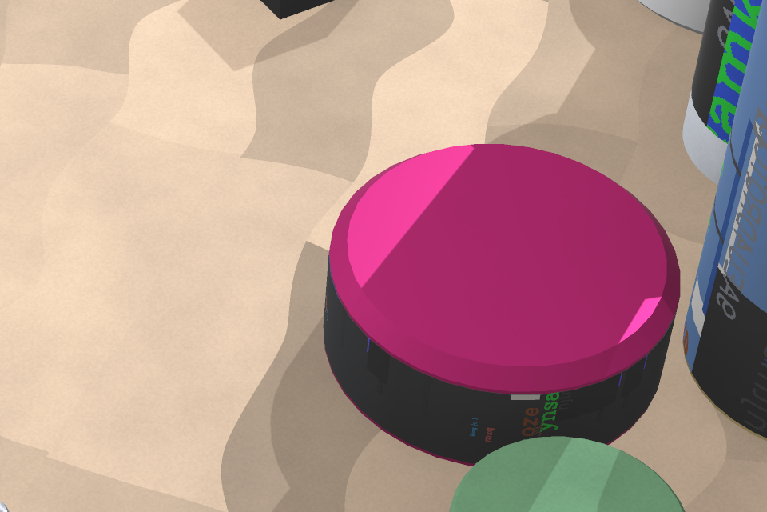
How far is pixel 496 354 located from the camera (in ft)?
1.610

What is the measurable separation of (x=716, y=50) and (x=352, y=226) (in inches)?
4.71

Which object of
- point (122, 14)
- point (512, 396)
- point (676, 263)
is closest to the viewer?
point (512, 396)

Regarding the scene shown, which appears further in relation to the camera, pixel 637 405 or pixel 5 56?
pixel 5 56

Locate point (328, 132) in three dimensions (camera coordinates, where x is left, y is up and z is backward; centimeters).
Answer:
(1.5, 3.4, -59.6)

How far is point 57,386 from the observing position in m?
0.521

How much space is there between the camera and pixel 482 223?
1.713ft

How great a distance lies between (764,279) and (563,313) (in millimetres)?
47

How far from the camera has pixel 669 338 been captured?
51.4 cm

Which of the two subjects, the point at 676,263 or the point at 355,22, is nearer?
the point at 676,263

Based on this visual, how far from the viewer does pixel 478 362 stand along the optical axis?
1.603 feet

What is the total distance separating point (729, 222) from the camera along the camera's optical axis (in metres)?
0.498

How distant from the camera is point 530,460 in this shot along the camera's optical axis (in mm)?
477

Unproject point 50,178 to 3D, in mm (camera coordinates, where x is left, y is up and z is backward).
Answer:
(89, 21, -575)

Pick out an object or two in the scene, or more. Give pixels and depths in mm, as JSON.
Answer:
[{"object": "can", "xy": [498, 301], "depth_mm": 503}]

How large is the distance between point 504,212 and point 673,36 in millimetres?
138

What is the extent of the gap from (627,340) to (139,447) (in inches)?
4.62

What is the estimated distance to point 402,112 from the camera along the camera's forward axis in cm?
60.5
